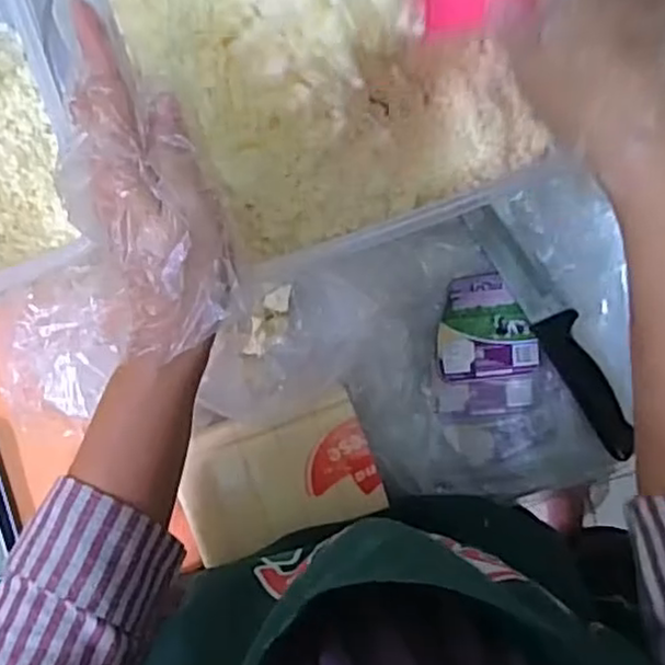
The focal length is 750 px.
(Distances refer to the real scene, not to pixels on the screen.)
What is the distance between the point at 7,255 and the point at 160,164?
0.667 feet

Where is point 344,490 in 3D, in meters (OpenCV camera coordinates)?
(0.006, 0.111, 0.509)

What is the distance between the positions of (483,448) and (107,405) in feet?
1.040

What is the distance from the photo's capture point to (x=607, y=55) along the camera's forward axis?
335 millimetres

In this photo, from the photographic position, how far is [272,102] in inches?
17.09

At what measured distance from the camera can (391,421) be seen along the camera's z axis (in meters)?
0.559

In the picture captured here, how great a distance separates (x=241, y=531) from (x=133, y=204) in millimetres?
250

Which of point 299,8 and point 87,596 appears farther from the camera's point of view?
point 299,8

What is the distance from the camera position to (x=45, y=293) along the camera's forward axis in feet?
1.616

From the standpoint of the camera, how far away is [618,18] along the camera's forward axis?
0.342 metres

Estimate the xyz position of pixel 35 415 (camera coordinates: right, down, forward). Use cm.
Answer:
(-22.3, 6.3, 53.1)

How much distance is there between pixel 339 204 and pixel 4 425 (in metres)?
0.306

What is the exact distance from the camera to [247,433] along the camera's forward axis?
514 mm

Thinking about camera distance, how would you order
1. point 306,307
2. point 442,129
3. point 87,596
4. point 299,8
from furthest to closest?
1. point 306,307
2. point 442,129
3. point 299,8
4. point 87,596

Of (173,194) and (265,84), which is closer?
(173,194)

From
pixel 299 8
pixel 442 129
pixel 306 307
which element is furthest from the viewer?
pixel 306 307

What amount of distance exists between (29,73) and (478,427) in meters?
0.419

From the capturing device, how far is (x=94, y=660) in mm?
337

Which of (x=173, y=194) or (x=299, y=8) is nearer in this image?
(x=173, y=194)

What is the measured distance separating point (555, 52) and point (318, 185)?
0.148 m

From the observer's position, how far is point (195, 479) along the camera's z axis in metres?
0.502

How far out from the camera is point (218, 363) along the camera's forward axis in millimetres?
484

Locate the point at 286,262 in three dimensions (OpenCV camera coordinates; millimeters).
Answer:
(-31, -40, 472)
